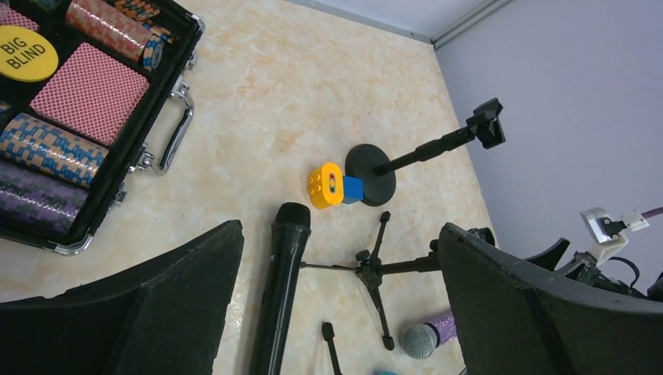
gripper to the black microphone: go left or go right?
left
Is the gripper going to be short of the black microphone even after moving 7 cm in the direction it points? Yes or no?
yes
